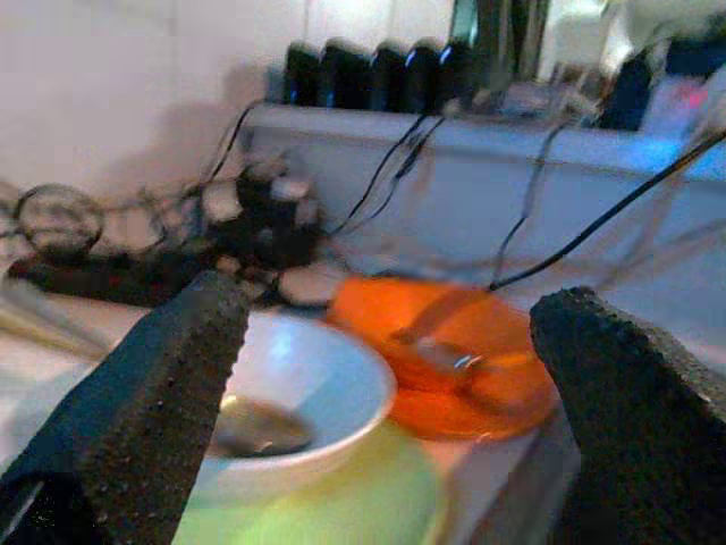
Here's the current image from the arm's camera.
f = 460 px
In this image, the depth of the white bowl at x=300, y=393 is roughly 29.6cm.
The estimated depth of pixel x=93, y=200 from the camera is 63.0cm.
The depth of pixel x=383, y=64 exceeds that of pixel x=686, y=200 by 25.3cm.
The spoon at x=256, y=426 has a depth from the camera of 26.1cm.
Of pixel x=280, y=402 and pixel x=416, y=502, the one in front from the camera's view is pixel x=416, y=502.
The depth at pixel x=283, y=426 is 27.3cm.
Looking through the camera, pixel x=31, y=273 is about 48.3cm away.
